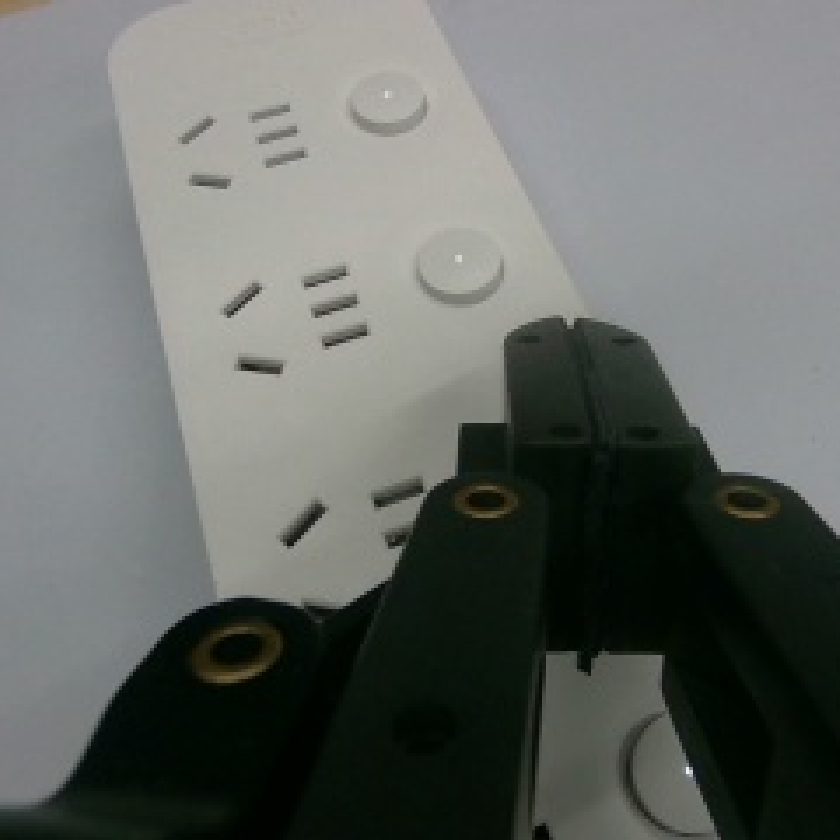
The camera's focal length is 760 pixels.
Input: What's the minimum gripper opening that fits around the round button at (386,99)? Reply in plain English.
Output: 1.4 cm or so.
